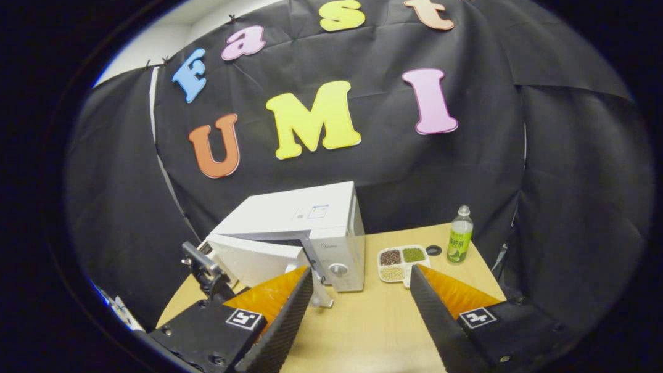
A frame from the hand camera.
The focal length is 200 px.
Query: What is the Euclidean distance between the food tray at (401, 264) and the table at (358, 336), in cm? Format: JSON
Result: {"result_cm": 28.9}
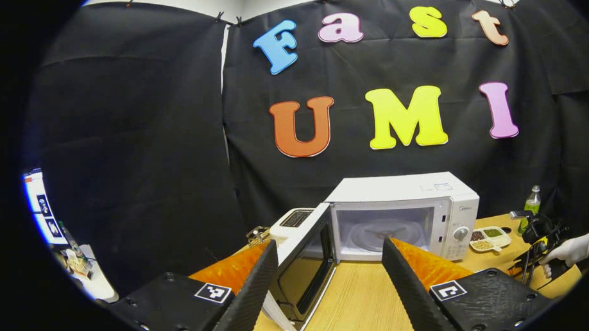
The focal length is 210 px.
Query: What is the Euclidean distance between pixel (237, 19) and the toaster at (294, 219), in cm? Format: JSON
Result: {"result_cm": 130.6}
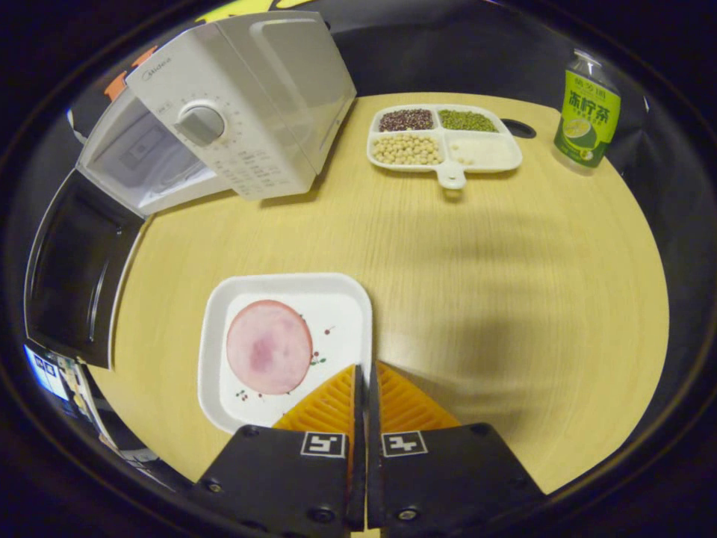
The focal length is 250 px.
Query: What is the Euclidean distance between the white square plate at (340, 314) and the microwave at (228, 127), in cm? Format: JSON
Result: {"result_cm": 17.7}
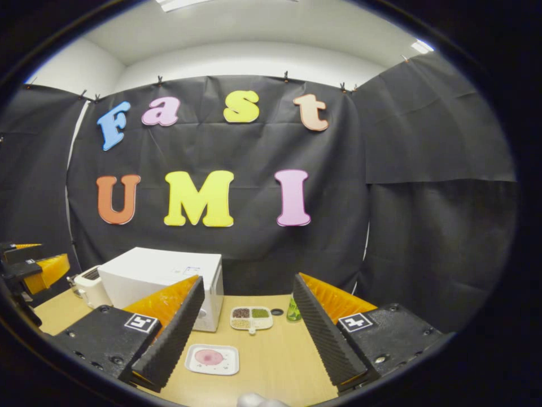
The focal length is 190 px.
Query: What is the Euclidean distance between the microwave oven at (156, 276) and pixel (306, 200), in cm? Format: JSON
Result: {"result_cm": 75.3}
